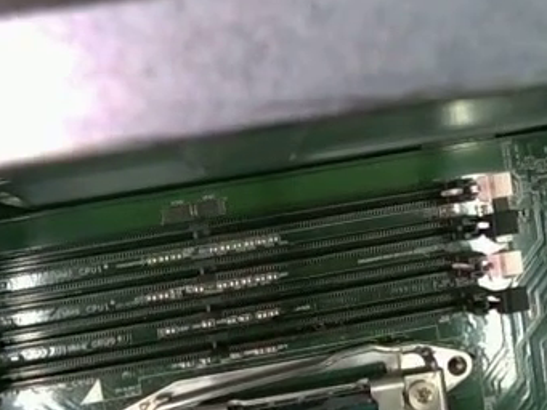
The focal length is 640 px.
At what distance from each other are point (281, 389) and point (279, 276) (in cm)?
3.2

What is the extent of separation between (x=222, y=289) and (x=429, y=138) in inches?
2.77

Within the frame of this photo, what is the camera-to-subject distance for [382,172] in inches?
7.08

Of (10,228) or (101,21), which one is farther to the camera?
(10,228)

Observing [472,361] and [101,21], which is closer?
[101,21]

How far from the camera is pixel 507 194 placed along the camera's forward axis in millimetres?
165

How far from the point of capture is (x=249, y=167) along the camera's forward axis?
171 mm

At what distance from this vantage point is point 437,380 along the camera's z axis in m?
0.176

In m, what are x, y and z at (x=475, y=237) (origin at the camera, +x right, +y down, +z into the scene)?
(0.056, 0.009, 0.174)

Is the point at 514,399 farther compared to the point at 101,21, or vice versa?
the point at 514,399

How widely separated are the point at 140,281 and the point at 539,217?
11.6cm

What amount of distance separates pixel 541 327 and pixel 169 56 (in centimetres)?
17.9

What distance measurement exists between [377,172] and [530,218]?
0.155ft

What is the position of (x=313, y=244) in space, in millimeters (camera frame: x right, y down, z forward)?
(11, 11, 178)

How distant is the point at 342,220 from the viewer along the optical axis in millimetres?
179

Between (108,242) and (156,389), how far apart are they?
0.044 meters

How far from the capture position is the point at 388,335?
179 millimetres

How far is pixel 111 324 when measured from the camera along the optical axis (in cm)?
17.6

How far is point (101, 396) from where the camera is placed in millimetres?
177

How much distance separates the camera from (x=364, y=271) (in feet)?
0.586

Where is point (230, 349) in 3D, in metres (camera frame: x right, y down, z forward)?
(-0.012, 0.041, 0.177)
